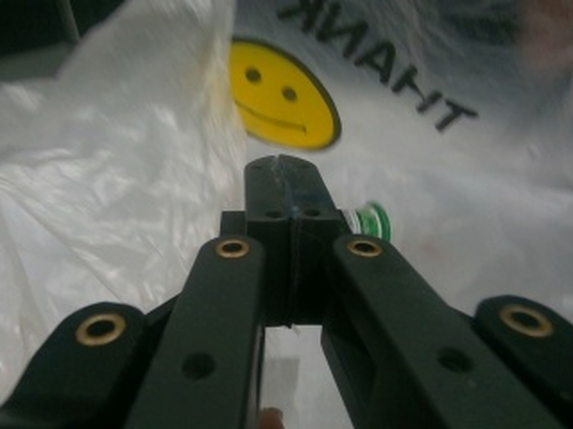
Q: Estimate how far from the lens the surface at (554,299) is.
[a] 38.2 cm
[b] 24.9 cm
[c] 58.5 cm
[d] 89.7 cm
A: b
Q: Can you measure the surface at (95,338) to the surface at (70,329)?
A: 0.5 cm
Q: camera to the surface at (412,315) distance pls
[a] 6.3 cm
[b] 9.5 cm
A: a
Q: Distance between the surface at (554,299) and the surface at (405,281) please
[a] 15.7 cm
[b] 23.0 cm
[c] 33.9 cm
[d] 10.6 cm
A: b
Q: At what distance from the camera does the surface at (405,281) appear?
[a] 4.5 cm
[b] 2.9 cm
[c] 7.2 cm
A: c
